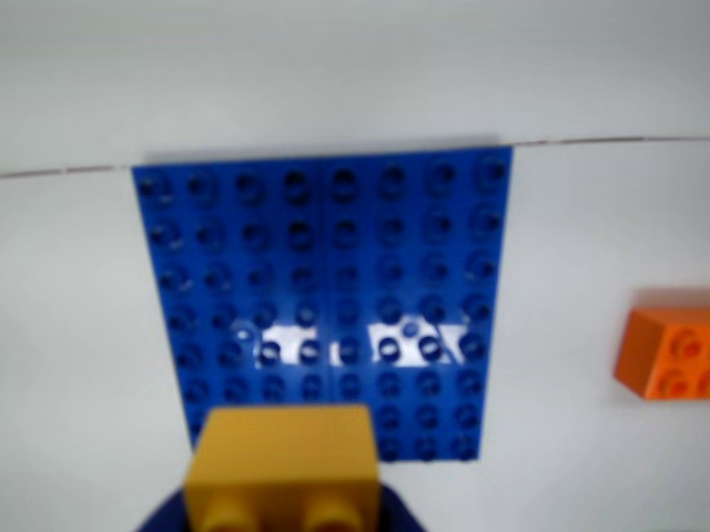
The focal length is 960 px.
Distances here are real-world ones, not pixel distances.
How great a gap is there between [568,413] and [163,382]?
0.432 feet

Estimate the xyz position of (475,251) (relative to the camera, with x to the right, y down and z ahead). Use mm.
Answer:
(36, -1, 288)

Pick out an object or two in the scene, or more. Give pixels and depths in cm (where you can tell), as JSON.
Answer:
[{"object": "orange brick", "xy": [668, 353], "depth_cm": 29.3}, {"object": "yellow block", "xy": [285, 463]}, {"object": "blue baseplate", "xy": [334, 278], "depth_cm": 28.8}]

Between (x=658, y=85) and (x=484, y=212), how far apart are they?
0.06 metres

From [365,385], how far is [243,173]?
7.7 cm

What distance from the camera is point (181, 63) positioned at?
0.881 ft

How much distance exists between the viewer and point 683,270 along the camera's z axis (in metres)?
0.30

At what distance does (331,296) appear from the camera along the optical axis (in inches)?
11.43

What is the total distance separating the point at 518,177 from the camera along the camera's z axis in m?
0.29

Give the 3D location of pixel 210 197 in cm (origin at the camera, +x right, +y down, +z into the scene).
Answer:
(-4.2, -1.6, 27.8)

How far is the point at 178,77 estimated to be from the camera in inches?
10.62

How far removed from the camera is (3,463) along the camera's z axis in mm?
307

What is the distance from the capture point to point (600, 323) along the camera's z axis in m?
0.30

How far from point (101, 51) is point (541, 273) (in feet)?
0.48

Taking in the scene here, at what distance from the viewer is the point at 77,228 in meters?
0.28
